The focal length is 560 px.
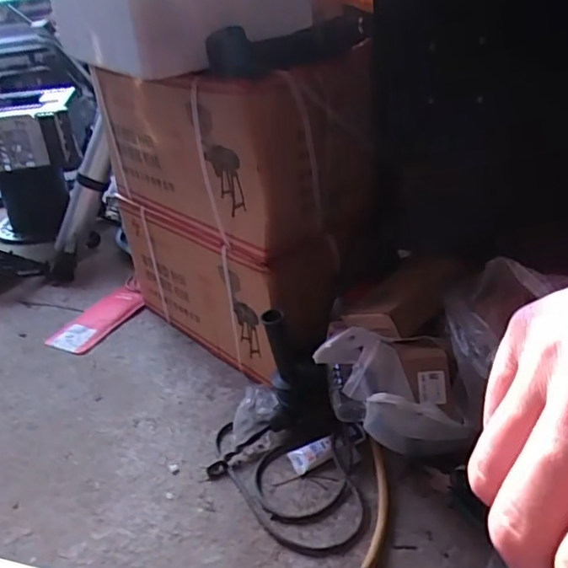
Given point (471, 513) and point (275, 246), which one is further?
point (275, 246)

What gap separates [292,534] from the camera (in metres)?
0.771

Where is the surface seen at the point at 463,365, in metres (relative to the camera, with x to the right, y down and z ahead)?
(0.223, 0.101, 0.701)

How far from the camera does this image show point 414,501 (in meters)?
0.799

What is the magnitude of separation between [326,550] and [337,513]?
0.192 feet

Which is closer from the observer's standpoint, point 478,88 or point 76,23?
point 478,88

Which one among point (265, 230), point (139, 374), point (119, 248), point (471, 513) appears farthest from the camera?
point (119, 248)

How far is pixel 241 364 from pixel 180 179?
370mm

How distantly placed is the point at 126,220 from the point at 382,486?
0.818m

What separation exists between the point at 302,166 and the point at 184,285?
0.445 metres

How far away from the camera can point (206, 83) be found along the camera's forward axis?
0.821 m

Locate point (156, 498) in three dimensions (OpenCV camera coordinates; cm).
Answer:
(-19.2, 32.3, 84.6)

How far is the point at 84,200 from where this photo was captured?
200.8 cm

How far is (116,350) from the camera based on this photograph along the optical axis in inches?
48.06

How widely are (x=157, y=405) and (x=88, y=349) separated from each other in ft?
0.910

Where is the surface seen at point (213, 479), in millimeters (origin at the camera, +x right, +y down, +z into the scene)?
(-109, 302, 868)

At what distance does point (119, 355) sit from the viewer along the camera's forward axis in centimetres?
120.5

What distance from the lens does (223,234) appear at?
95.0cm

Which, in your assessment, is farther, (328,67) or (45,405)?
(45,405)

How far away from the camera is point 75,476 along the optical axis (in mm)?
909

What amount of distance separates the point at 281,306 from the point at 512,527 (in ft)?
2.516

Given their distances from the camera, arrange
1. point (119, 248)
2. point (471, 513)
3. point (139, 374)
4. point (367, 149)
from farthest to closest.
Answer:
point (119, 248)
point (139, 374)
point (367, 149)
point (471, 513)

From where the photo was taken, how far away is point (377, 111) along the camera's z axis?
1.003 meters
